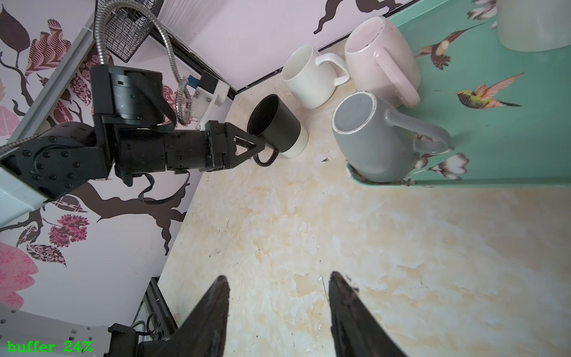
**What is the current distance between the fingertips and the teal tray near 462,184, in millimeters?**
221 mm

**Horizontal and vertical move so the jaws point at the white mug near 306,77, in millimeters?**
Right: 58 mm, up: 64 mm

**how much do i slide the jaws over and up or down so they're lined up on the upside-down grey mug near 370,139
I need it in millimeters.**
Right: 102 mm, up: 19 mm

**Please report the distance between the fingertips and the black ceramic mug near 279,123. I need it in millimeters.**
299 mm

